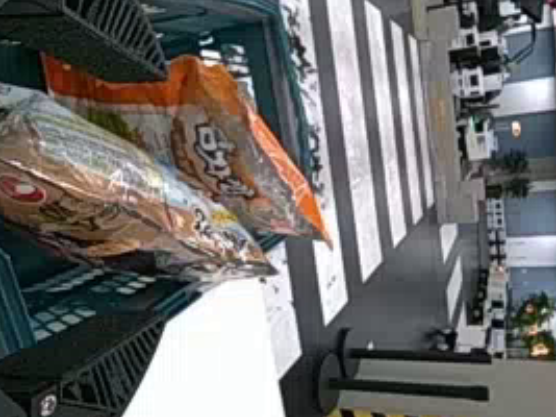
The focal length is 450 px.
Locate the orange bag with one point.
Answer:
(211, 146)

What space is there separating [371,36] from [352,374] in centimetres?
280.5

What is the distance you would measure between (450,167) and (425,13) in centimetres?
232.0

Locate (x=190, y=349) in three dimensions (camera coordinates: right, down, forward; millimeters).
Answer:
(-94, 154, 513)

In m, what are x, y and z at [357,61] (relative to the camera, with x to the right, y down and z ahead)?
(0.632, -1.165, 3.495)

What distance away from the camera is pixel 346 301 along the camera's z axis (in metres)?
2.971

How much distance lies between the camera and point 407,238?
15.003 ft

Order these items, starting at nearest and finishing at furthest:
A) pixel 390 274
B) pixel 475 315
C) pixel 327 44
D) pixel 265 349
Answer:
pixel 265 349, pixel 327 44, pixel 390 274, pixel 475 315

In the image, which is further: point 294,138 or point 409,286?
point 409,286

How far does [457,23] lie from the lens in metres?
5.988

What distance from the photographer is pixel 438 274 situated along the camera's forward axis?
607.6 centimetres

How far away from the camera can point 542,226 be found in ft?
43.077

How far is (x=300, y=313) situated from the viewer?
2.403 meters

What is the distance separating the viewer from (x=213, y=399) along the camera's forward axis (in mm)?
539

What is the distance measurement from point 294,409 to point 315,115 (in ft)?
5.368

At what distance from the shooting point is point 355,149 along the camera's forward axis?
10.925ft

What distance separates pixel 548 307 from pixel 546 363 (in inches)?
319.27

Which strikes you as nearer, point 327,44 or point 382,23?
point 327,44

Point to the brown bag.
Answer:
[96,182]
